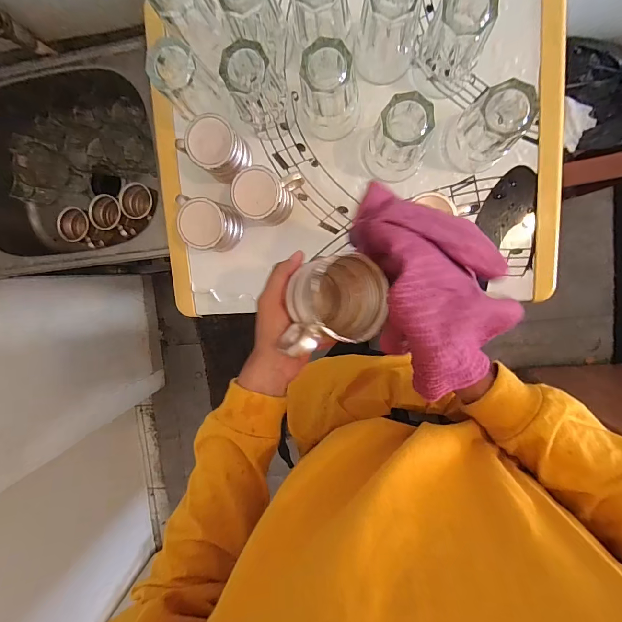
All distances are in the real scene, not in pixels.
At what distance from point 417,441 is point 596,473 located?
14.4 cm

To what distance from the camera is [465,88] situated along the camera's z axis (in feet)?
1.728

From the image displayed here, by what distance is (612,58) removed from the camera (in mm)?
818

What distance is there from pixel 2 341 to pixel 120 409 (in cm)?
53.7

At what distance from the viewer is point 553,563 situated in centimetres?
21.1

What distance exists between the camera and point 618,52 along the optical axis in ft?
2.670

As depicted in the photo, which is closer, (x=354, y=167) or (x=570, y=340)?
(x=354, y=167)

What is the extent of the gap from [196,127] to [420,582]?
542 millimetres

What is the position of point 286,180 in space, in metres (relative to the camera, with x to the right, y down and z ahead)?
(-0.036, -0.190, 0.516)

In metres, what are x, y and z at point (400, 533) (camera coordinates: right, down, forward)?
(0.058, 0.144, 0.230)

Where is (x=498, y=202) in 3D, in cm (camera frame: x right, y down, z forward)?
(28.9, -16.7, 54.6)

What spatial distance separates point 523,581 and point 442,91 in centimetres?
59.2

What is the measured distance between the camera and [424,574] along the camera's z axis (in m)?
0.206

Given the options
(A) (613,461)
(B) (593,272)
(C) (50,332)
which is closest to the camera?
(A) (613,461)

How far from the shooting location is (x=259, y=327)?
0.338 meters

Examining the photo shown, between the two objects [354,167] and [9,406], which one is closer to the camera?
[354,167]

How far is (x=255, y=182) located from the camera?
0.494 metres

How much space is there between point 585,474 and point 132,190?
0.870 meters

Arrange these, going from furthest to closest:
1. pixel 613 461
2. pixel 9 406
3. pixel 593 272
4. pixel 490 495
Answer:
pixel 593 272 > pixel 9 406 > pixel 613 461 > pixel 490 495

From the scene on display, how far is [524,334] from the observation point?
1370 millimetres

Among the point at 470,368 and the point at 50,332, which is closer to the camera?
the point at 470,368

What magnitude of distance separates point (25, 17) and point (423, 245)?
0.773 meters

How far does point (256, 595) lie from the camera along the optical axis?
209 mm
